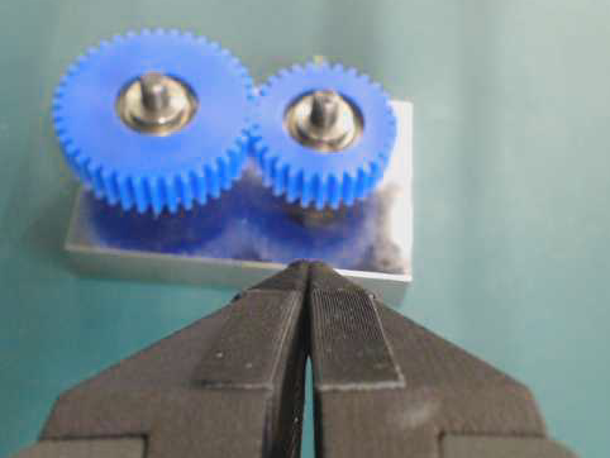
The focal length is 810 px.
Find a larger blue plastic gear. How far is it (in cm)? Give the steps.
Pixel: (151, 118)
Endpoints: (53, 122), (248, 122)
Size in pixels = 248 - 53 = 195 px
Real size ≈ 7.7 cm
Depth = focal length × real size / size in pixels = 810 × 7.7 / 195 = 32.0 cm
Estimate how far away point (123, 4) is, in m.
0.441
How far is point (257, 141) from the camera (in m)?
0.320
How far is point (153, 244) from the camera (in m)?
0.342
